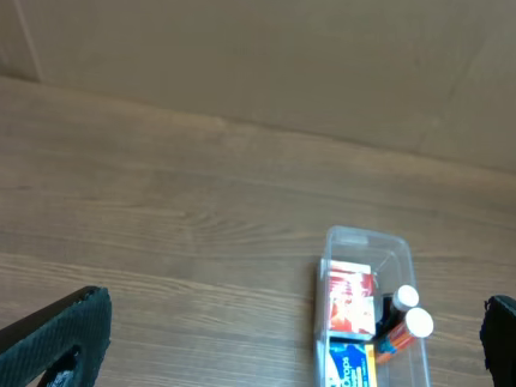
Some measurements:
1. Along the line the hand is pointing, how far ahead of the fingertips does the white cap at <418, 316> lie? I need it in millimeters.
283 millimeters
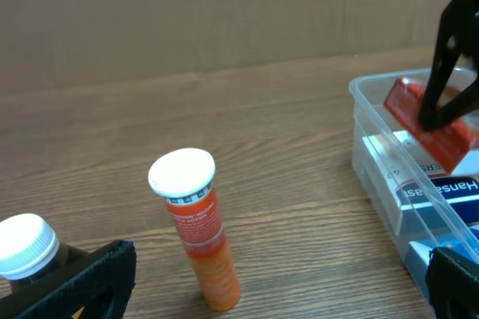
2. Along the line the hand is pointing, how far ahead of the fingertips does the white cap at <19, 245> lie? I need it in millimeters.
48 millimeters
